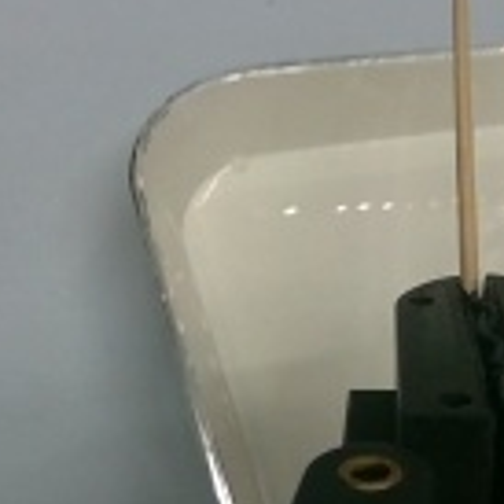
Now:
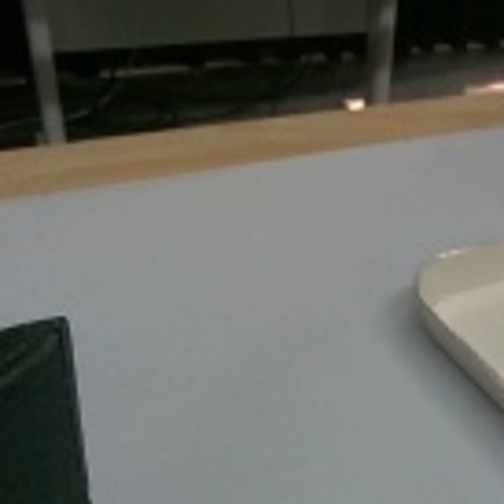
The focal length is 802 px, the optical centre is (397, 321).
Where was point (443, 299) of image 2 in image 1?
[226, 166]
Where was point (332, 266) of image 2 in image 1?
[44, 49]
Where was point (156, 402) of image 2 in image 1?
out of view
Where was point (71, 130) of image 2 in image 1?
out of view
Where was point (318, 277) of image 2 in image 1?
out of view
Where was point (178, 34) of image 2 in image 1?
out of view
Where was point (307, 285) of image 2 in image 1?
out of view
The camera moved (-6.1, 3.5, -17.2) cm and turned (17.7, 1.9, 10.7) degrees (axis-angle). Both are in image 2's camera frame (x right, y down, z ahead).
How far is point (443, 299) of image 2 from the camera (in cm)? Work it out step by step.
In image 1: (226, 166)
Lens distortion: small
Corrected for the turn = (226, 166) rotated by (-17.7, -1.9, -10.7) degrees = (196, 452)
Parallax in x = 196 - 443 = -247 px
Pixels from centre = 196 - 397 = -201 px
Depth = (focal length * move right - pixels from centre * move ahead) / parallax = (802 * (-6.1) - (-201) * (-17.2)) / (-247) = (-4892.2 - 3457.2) / (-247) = -8349.4 / (-247) = 33.8 cm
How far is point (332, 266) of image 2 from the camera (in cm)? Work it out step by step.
In image 1: (44, 49)
Lens distortion: small
Corrected for the turn = (44, 49) rotated by (-17.7, -1.9, -10.7) degrees = (7, 373)
Parallax in x = 7 - 332 = -325 px
Pixels from centre = 7 - 397 = -390 px
Depth = (focal length * move right - pixels from centre * move ahead) / parallax = (802 * (-6.1) - (-390) * (-17.2)) / (-325) = (-4892.2 - 6708) / (-325) = -11600.2 / (-325) = 35.7 cm
